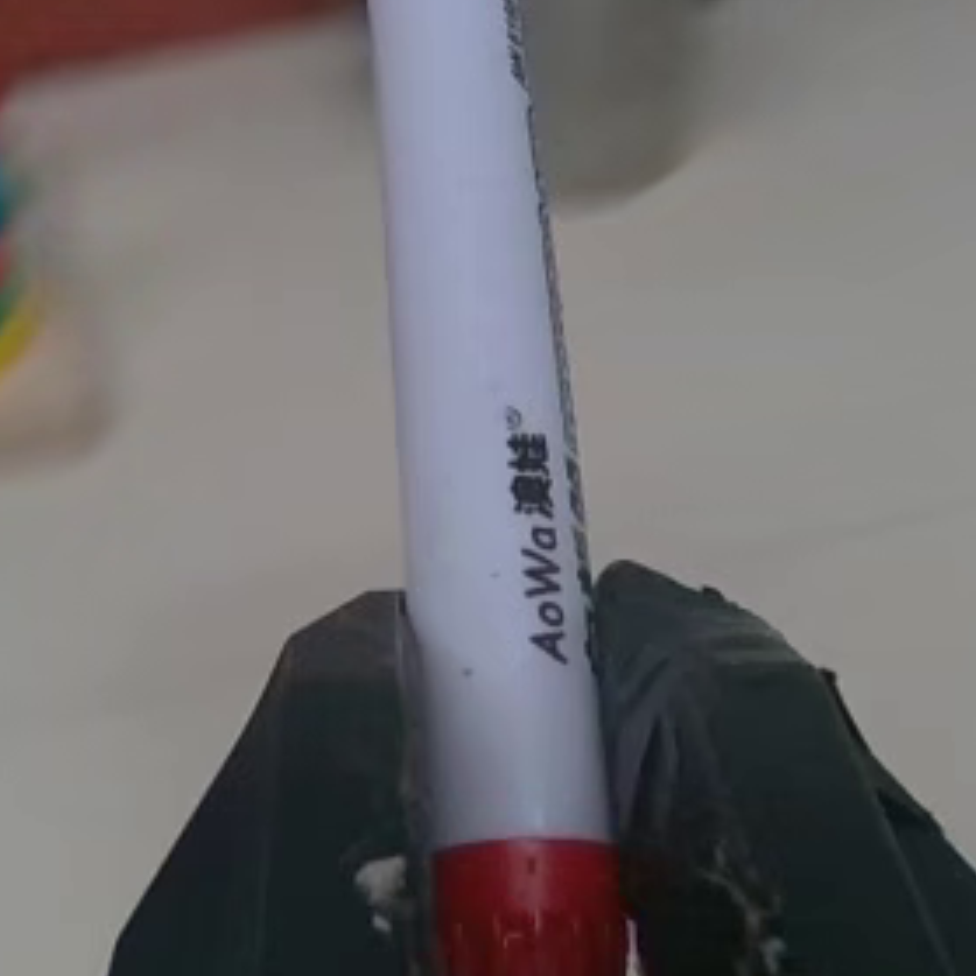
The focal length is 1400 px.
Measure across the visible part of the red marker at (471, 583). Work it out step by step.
Physical span ≈ 1.2 cm
Opposite edges: (405, 589), (587, 573)
Span in pixels = √((587 - 405)² + (589 - 573)²) = 183 px
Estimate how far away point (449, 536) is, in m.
0.096
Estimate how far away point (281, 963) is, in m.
0.064
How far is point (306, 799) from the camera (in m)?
0.074
